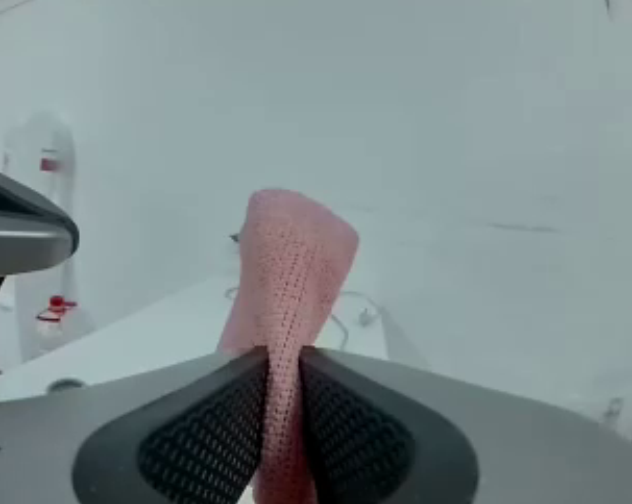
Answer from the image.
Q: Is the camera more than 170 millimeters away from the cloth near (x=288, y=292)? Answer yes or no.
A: no
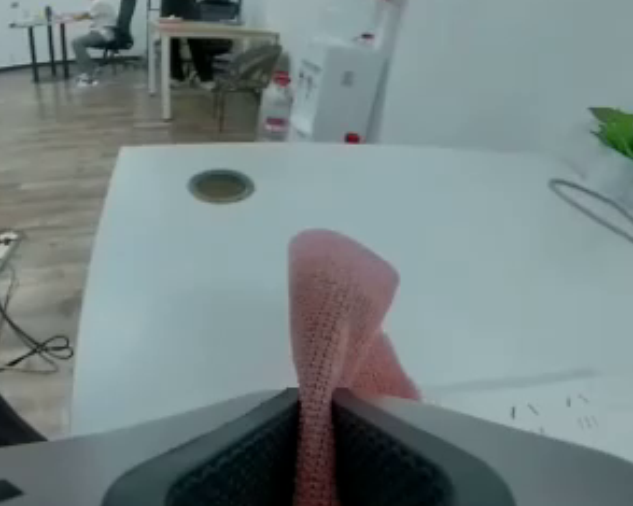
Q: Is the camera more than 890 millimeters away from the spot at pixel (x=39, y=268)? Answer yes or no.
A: yes
